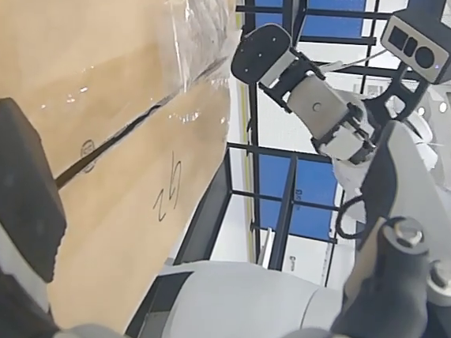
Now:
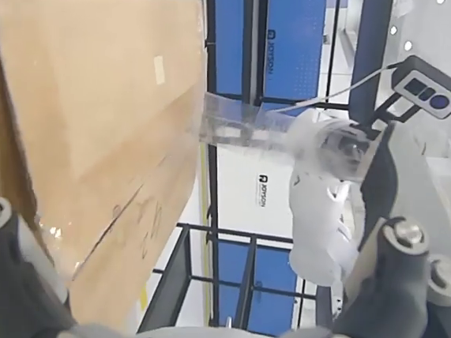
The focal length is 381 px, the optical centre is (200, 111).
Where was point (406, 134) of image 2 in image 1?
moved
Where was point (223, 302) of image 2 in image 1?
[264, 215]
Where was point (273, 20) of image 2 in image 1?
out of view
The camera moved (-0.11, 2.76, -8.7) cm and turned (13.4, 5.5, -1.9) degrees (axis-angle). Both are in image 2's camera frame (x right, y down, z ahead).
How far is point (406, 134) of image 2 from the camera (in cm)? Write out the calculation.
Match in image 1: it moved, so can't triangulate
Depth by eye ≈ 11.0 cm
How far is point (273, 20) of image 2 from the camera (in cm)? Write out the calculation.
Match in image 1: out of view, so can't triangulate
Depth by eye ≈ 306.3 cm
